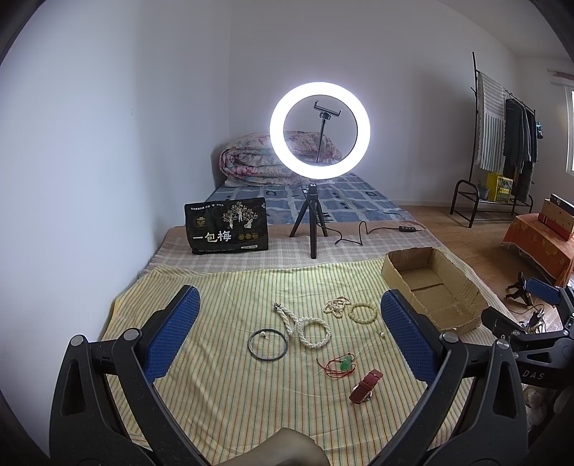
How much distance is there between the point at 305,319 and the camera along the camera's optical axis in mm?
393

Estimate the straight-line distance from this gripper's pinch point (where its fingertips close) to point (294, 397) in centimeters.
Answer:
24.9

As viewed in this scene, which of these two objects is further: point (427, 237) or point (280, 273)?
point (427, 237)

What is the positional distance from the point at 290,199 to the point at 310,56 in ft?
4.19

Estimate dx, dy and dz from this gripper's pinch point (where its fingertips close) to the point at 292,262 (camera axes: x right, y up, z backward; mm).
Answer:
(12, -61, -451)

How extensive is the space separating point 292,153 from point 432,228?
4.876 feet

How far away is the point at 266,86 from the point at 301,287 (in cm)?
161.1

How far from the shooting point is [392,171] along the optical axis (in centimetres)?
181.9

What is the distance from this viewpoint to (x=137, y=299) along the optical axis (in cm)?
40.4

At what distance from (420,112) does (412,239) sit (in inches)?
63.45

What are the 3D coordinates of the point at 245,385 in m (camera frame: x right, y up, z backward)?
(-0.064, -0.244, -0.270)

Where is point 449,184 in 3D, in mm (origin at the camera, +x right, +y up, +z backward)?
(1710, 448, -1852)

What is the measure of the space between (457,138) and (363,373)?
2396 millimetres

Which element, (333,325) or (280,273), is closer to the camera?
(333,325)

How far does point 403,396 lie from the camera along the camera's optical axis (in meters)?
0.23

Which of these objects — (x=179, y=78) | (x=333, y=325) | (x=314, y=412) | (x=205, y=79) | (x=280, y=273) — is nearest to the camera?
(x=314, y=412)

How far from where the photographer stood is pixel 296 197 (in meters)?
1.13

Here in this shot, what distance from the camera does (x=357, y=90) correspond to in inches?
59.64

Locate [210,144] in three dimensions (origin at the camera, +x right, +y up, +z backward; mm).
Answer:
(-455, 483, -1193)

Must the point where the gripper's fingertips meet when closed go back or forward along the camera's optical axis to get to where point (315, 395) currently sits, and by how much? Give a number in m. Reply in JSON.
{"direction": "forward", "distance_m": 0.125}

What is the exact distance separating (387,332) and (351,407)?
168 millimetres

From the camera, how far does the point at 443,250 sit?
1.916 ft

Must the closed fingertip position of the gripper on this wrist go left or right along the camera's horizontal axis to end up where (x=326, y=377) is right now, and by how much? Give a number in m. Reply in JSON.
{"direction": "right", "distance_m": 0.061}

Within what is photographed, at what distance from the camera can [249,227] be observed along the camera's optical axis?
24.18 inches

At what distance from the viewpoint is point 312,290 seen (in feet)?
1.56

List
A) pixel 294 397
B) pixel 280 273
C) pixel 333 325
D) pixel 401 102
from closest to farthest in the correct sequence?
1. pixel 294 397
2. pixel 333 325
3. pixel 280 273
4. pixel 401 102

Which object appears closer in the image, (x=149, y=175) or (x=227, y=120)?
(x=149, y=175)
